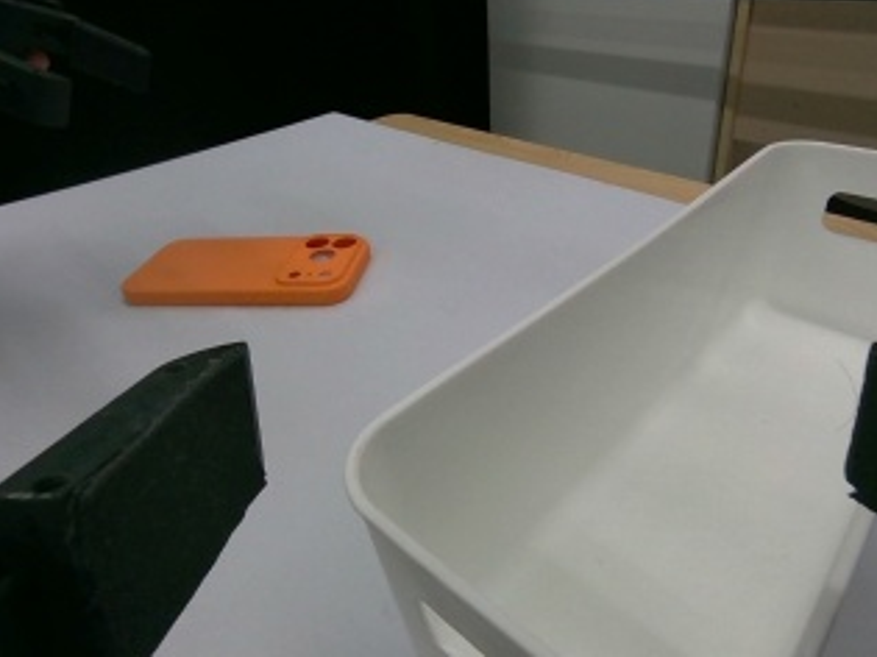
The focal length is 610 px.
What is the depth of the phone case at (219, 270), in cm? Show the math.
True size ≈ 15.3 cm
Endpoints: (137, 270), (366, 270)
Size in the image = 366 − 137 = 229 px
Distance = focal length × true size ÷ size in the image = 610 × 15.3 ÷ 229 = 40.8 cm
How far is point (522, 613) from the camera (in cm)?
19.8
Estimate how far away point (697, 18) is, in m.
1.361
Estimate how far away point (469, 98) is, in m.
1.628
